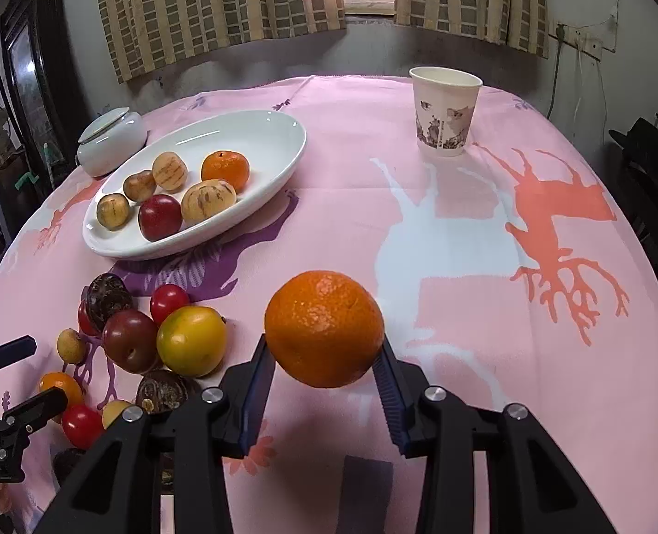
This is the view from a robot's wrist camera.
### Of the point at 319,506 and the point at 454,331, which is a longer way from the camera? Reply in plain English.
Of the point at 319,506 and the point at 454,331, the one farther from the camera is the point at 454,331.

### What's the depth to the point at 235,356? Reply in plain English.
The camera is separated from the point at 235,356 by 0.152 m.

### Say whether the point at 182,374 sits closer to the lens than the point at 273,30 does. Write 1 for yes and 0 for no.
1

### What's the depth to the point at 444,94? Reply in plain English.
The point at 444,94 is at a depth of 0.202 m.

